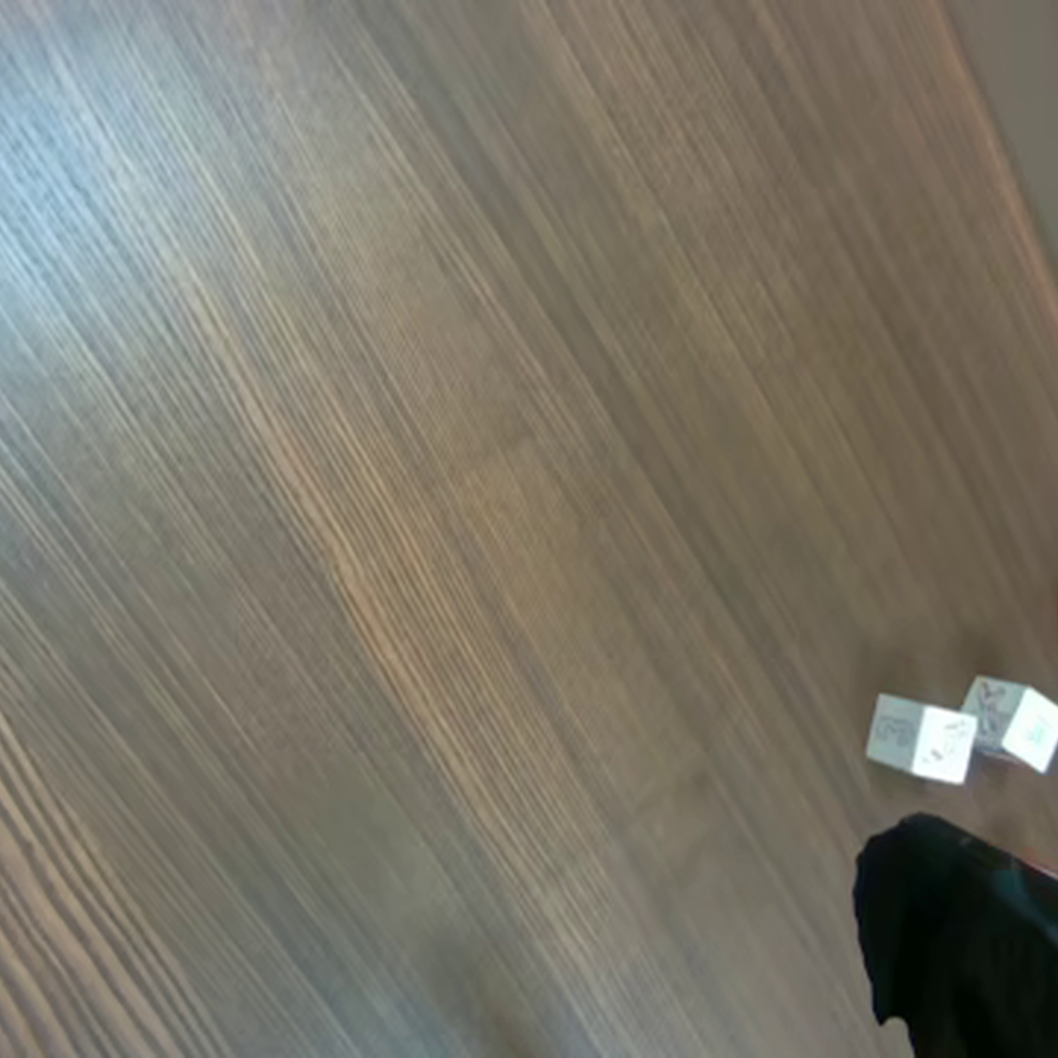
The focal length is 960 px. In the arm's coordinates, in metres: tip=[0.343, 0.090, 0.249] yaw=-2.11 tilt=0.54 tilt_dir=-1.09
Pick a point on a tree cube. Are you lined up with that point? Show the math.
Tree cube: at (924, 736)
Going straight down, the gripper lands at: (208, 619)
Gap right in the image: about 0.300 m
Gap up in the image: about -0.052 m
Image right, in the arm's axes = (cos(yaw), sin(yaw)) = (cos(-2.11), sin(-2.11)) = (-0.513, -0.858)
Image up, in the arm's axes = (-sin(yaw), cos(yaw)) = (0.858, -0.513)
Move = gap right * image right + gap up * image up = 0.300 * (-0.513, -0.858) + (-0.052) * (0.858, -0.513) = (-0.199, -0.231) m
New position = tip + move = (0.343, 0.090) + (-0.199, -0.231) = (0.144, -0.141) m
Length of the move = sqrt((-0.199)^2 + (-0.231)^2) = 0.305 m
Lined up (within 0.02 m)? 0.305 >= 0.02, so no
